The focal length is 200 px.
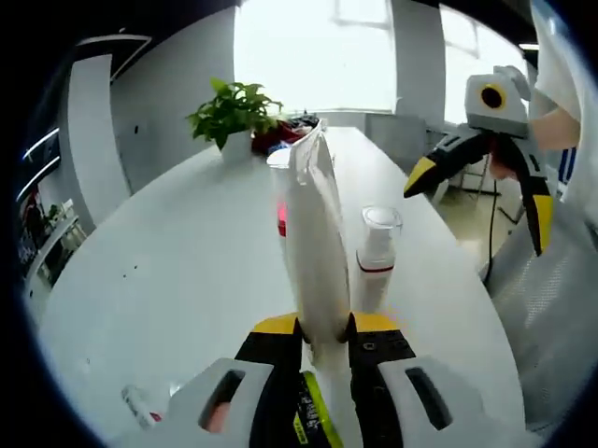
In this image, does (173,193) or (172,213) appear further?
(173,193)

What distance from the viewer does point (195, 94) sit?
4.961ft

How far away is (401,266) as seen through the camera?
252 mm

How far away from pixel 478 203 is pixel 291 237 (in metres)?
2.80

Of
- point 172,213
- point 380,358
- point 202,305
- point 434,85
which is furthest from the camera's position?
point 434,85

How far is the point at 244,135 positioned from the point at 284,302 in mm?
685

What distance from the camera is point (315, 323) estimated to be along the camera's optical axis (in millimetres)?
86

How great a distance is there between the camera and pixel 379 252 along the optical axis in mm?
136

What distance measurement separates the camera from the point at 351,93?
1658 millimetres

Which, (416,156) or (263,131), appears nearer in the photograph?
(263,131)

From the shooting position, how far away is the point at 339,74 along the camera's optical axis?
1530 millimetres

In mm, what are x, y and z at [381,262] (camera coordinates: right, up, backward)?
(46, -24, -140)

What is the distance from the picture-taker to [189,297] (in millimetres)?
216

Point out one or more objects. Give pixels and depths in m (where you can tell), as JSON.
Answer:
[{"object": "tube", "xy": [316, 252], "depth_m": 0.074}, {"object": "green pack", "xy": [308, 422]}, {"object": "pump bottle", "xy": [281, 191]}, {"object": "table", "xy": [168, 271], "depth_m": 0.252}]

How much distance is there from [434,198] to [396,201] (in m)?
0.87

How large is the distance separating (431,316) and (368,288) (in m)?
0.10

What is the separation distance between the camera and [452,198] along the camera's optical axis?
2.01m

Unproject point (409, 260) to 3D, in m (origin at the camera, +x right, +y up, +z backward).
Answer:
(0.129, -0.045, -0.259)
